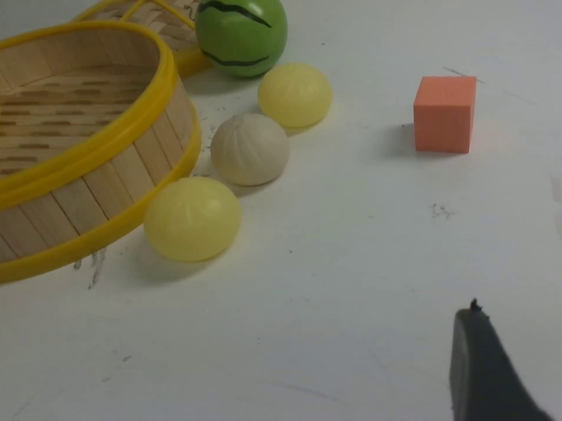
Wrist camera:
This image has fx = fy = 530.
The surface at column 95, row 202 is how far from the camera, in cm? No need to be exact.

33 cm

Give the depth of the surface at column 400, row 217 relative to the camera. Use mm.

298 mm

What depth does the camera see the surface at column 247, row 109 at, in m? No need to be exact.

0.42 m

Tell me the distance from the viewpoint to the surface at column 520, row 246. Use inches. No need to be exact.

10 in

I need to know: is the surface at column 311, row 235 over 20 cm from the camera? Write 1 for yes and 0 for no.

1

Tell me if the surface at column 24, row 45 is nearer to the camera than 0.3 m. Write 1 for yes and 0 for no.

0

